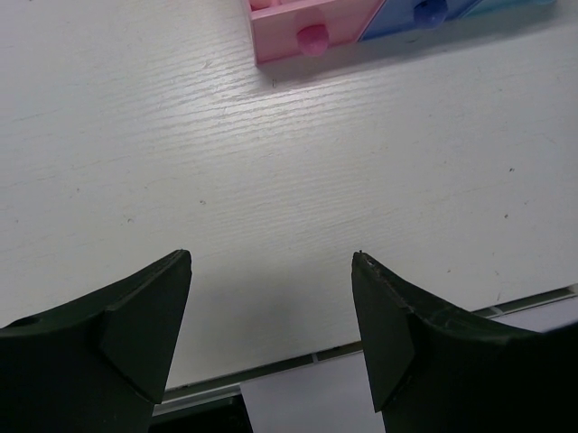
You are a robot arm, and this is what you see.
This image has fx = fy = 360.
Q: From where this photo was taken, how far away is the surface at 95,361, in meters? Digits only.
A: 0.076
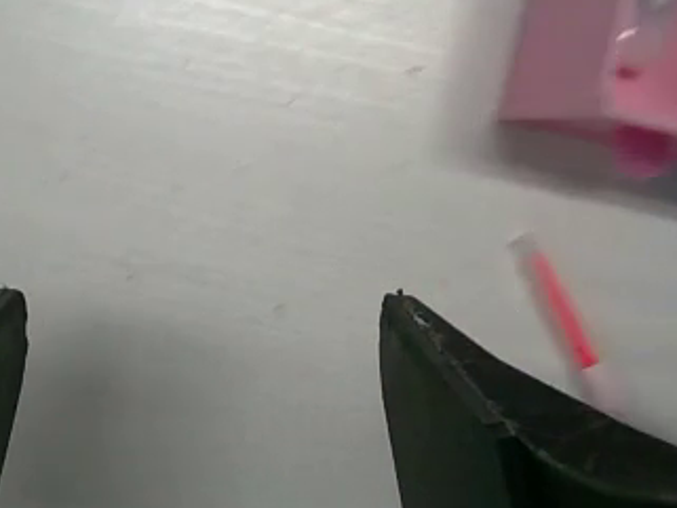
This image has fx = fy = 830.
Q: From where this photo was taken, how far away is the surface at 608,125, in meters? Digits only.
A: 0.257
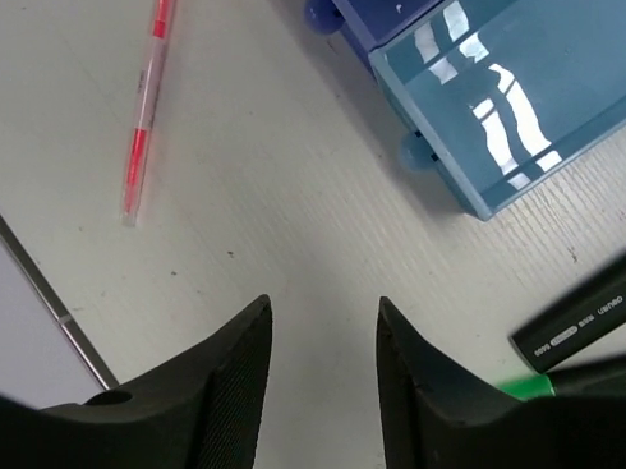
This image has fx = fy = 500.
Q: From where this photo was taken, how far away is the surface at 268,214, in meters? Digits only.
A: 0.270
